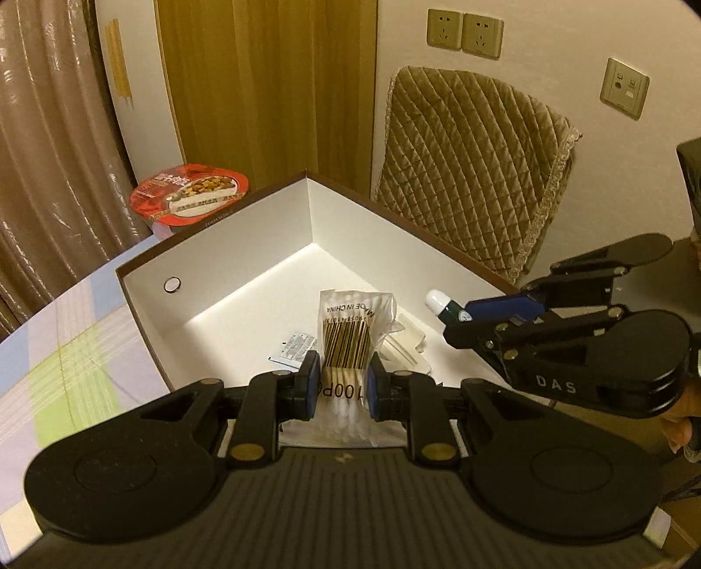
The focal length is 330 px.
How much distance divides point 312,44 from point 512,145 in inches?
16.64

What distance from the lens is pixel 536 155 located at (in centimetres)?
46.3

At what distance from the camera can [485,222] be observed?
0.602 meters

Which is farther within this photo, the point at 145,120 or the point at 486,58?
the point at 145,120

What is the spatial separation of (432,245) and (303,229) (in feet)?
0.612

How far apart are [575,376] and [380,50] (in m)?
0.783

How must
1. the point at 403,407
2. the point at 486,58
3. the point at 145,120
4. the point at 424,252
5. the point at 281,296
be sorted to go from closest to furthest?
1. the point at 403,407
2. the point at 424,252
3. the point at 281,296
4. the point at 486,58
5. the point at 145,120

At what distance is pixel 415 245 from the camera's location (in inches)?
11.71

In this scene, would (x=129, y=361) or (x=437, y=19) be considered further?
(x=437, y=19)

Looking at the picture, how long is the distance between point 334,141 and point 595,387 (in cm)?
72.9

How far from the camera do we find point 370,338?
145 mm

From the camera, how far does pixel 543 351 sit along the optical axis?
11.4 centimetres

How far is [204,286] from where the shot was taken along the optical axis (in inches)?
13.43

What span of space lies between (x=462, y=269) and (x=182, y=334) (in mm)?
299

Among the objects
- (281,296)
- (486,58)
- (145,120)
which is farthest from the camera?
(145,120)

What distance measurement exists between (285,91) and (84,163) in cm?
91.4

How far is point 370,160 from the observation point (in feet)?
2.759

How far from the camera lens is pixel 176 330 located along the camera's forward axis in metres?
0.336

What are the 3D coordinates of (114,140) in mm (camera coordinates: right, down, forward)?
(-844, -512, 898)

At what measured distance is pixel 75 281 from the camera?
1.067m

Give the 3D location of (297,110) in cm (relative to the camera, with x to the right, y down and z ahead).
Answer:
(-9.4, -33.7, 58.7)

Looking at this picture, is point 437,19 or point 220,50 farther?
point 437,19

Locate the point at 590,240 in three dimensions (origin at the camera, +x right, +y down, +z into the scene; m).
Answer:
(0.499, -0.081, 0.522)
